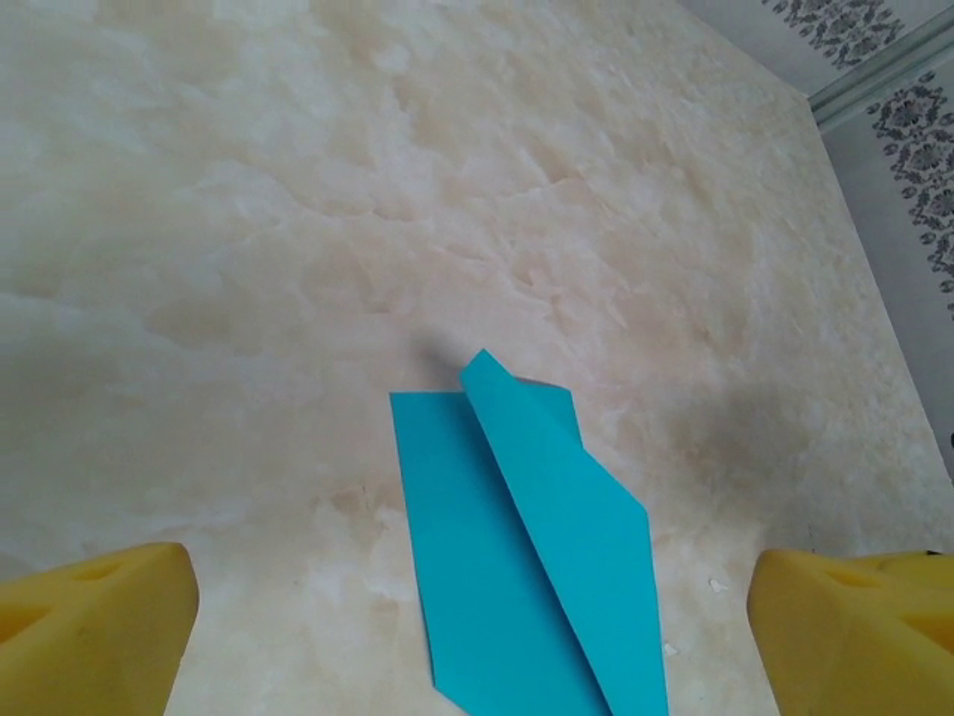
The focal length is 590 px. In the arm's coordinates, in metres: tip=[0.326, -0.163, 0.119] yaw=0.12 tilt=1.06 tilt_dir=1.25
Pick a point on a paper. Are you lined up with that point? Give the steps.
Paper: at (522, 567)
Where the gripper would land if lowered straight down: (249, 605)
Gap right in the image: about 0.103 m
Gap up in the image: about 0.019 m
Image right, in the arm's axes = (cos(yaw), sin(yaw)) = (cos(0.12), sin(0.12)) = (0.993, 0.120)
Image up, in the arm's axes = (-sin(yaw), cos(yaw)) = (-0.120, 0.993)
Move = gap right * image right + gap up * image up = 0.103 * (0.993, 0.120) + 0.019 * (-0.120, 0.993) = (0.100, 0.031) m
New position = tip + move = (0.326, -0.163) + (0.100, 0.031) = (0.426, -0.132) m
Distance to move = sqrt(0.100^2 + 0.031^2) = 0.105 m
Lined up (within 0.02 m)? 0.105 >= 0.02, so no
